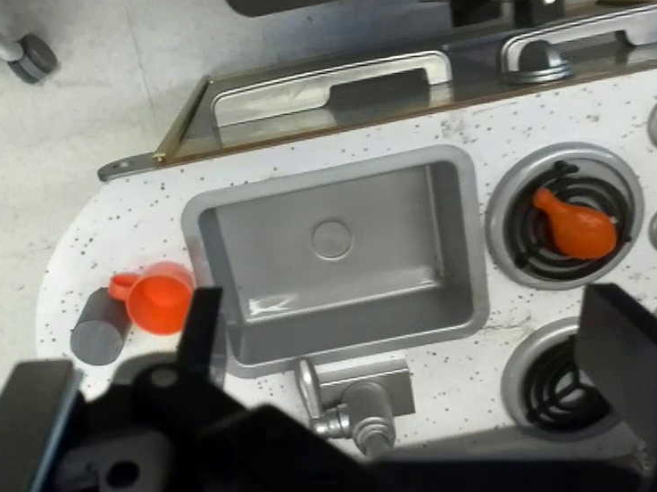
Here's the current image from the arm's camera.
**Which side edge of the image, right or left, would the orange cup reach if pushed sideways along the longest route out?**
right

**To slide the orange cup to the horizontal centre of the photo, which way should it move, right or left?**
right

